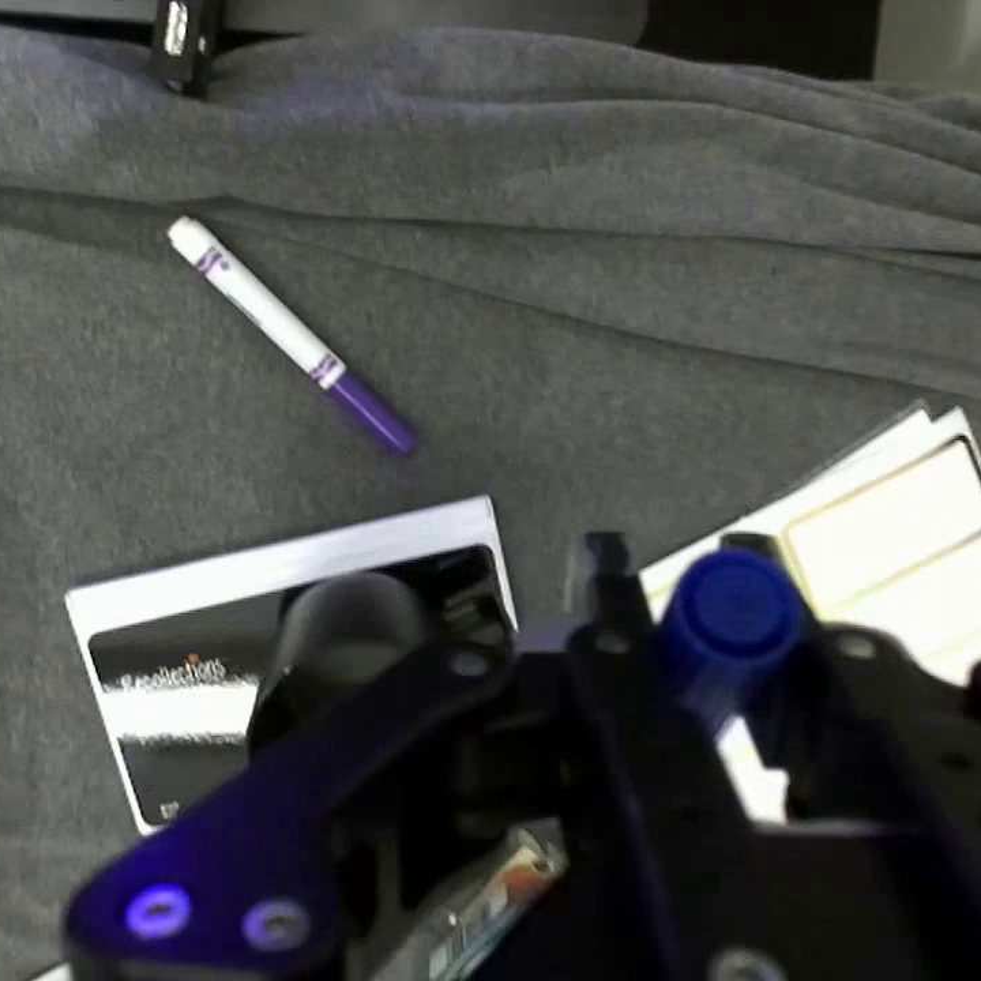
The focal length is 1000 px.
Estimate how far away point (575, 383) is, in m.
0.457
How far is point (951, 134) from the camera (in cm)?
44.7
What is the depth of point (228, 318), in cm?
43.5
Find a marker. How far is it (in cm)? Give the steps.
Location: (199, 247)
Opposite edges: (174, 223), (408, 451)
Apparent span = sqrt((408 - 174)**2 + (451 - 223)**2) = 327 px
Actual span ~ 13.7 cm
Depth = focal length * actual span / apparent span = 1000 * 13.7 / 327 = 41.9 cm
